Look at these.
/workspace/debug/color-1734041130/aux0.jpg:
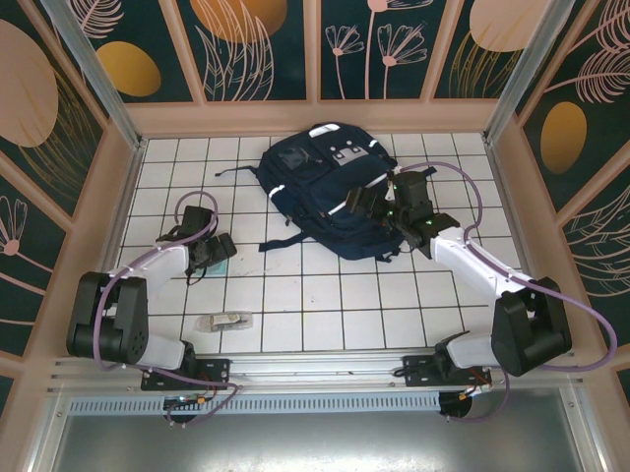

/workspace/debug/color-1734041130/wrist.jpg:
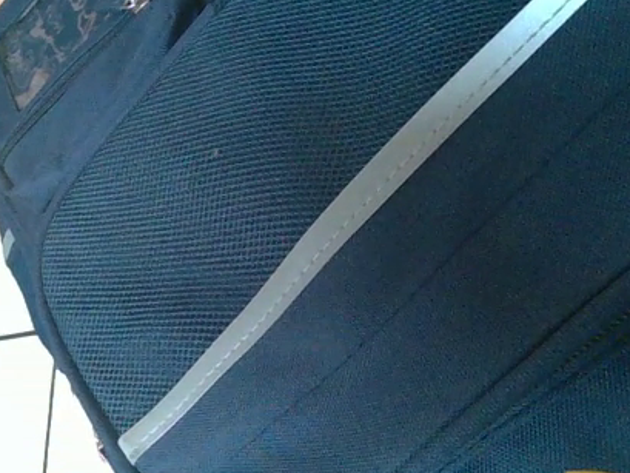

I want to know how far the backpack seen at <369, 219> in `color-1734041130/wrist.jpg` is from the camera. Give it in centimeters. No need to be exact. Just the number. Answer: 16
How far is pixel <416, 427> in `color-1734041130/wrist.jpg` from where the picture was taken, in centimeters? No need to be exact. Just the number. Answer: 15
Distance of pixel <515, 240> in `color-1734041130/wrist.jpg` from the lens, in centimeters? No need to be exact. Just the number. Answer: 14
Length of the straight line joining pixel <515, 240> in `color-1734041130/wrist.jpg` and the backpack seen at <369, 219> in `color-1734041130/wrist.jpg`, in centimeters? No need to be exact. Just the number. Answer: 3
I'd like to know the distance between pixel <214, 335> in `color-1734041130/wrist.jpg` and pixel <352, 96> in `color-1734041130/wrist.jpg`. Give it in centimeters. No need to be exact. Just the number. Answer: 8
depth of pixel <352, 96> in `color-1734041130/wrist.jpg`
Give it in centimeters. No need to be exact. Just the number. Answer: 17
